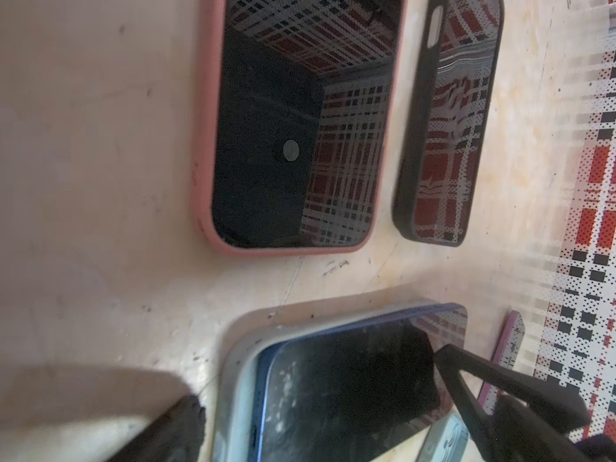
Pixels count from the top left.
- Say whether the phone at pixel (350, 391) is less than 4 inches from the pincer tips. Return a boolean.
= true
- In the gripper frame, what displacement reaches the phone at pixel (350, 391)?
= right 0.1 inches, then down 1.1 inches, then forward 1.2 inches
